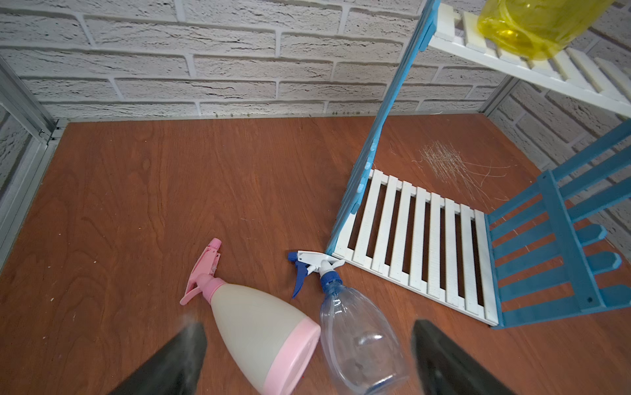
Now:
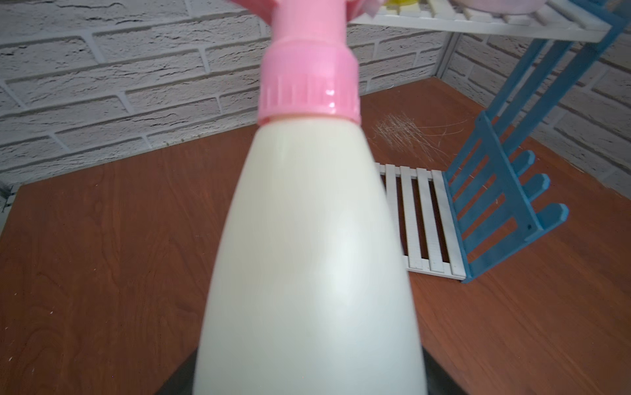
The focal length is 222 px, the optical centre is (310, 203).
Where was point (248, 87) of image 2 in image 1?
[309, 80]
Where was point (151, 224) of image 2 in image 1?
[198, 196]
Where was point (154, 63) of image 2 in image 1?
[229, 34]
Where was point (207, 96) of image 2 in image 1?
[268, 78]
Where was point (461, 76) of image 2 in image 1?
[509, 120]
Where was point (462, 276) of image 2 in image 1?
[494, 323]
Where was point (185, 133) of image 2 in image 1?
[235, 109]
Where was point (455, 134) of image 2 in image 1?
[498, 178]
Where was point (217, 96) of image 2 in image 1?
[277, 81]
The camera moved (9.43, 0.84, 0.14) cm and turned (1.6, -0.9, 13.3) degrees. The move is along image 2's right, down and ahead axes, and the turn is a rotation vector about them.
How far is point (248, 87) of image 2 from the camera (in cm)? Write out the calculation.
Same point in image 1: (309, 80)
Lens distortion: small, but non-square pixels can throw off triangulation
Estimated depth ≈ 53.7 cm
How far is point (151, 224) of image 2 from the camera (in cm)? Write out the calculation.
Same point in image 1: (198, 196)
Lens distortion: small
Without the rotation = (198, 196) rotated by (-1.6, 0.9, -13.3) degrees = (204, 228)
Shift in x = 204 − 151 = 53 px
Pixels from centre = 204 − 310 = -106 px
Depth = (focal length × move right − pixels from centre × move ahead) ÷ shift = (222 × 9.43 − (-106) × 0.14) ÷ 53 = (2093.46 − (-14.84)) ÷ 53 = 2108.3 ÷ 53 = 39.8 cm
